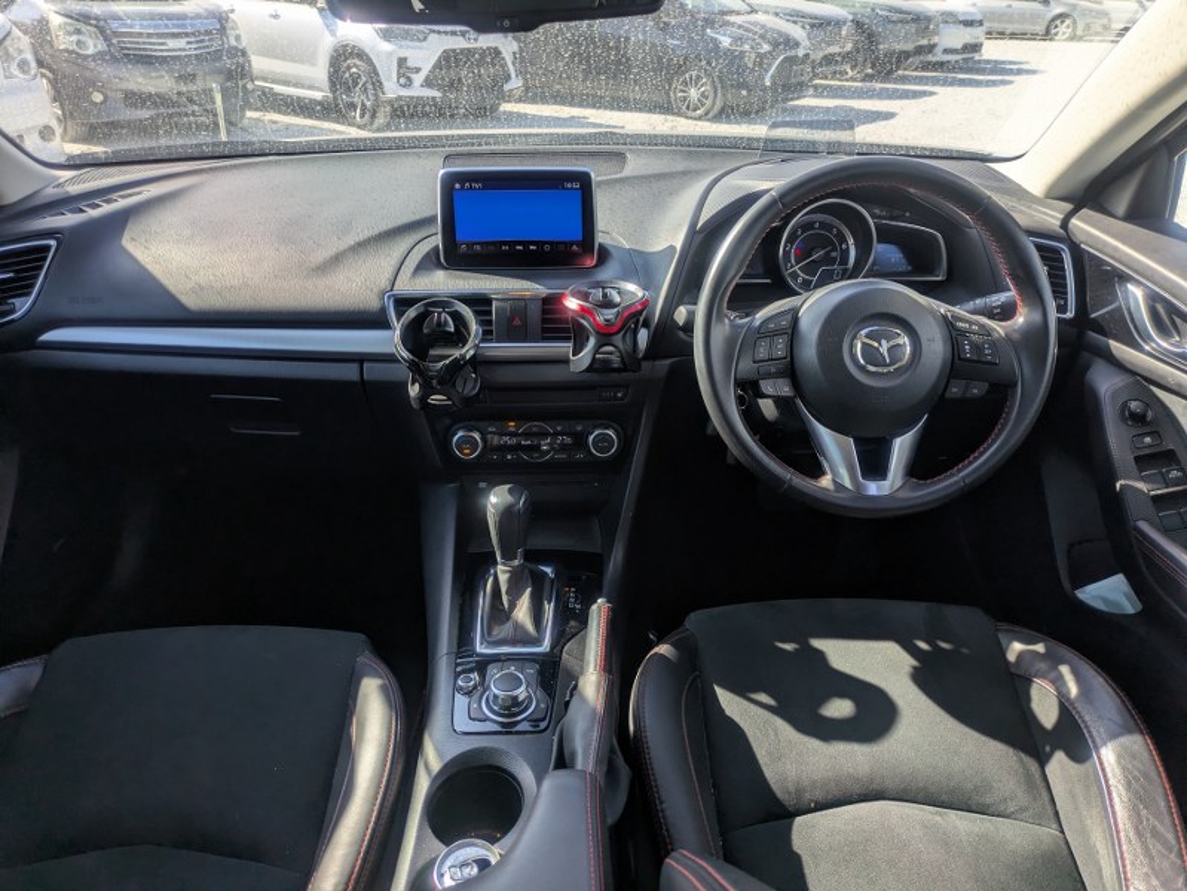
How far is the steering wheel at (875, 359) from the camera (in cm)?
90.1
